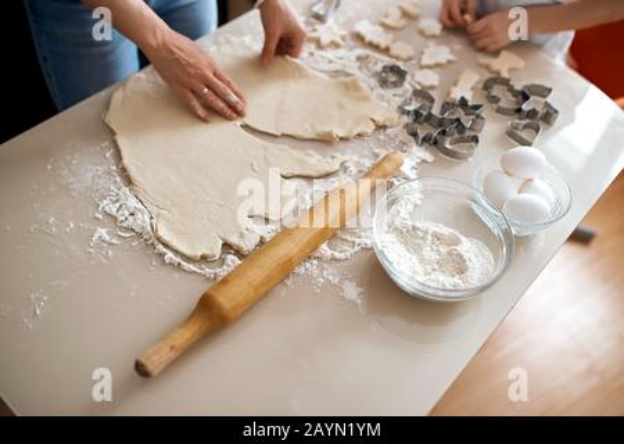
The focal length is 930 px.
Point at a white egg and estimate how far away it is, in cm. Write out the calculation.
Pixel: (527, 208)
Edge pixels: (504, 207), (549, 210)
Size in the image = sqrt((549 - 504)^2 + (210 - 207)^2) = 45 px
Actual size ≈ 5.6 cm
Distance = focal length * actual size / size in the image = 930 * 5.6 / 45 = 115.7 cm
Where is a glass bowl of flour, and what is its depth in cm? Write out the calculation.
Pixel: (441, 239)
Edge pixels: (375, 214), (508, 265)
Size in the image = sqrt((508 - 375)^2 + (265 - 214)^2) = 142 px
Actual size ≈ 17.3 cm
Distance = focal length * actual size / size in the image = 930 * 17.3 / 142 = 113.3 cm
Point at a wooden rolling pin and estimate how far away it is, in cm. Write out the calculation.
Pixel: (265, 268)
Edge pixels: (140, 373), (401, 154)
Size in the image = sqrt((401 - 140)^2 + (373 - 154)^2) = 341 px
Actual size ≈ 38.5 cm
Distance = focal length * actual size / size in the image = 930 * 38.5 / 341 = 105.0 cm
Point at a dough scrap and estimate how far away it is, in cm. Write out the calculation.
Pixel: (228, 153)
Edge pixels: (133, 183), (375, 100)
Size in the image = sqrt((375 - 133)^2 + (183 - 100)^2) = 256 px
Actual size ≈ 33.3 cm
Distance = focal length * actual size / size in the image = 930 * 33.3 / 256 = 121.0 cm
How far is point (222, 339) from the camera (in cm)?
103.6
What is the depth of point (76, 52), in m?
1.313
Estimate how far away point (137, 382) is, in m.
1.000
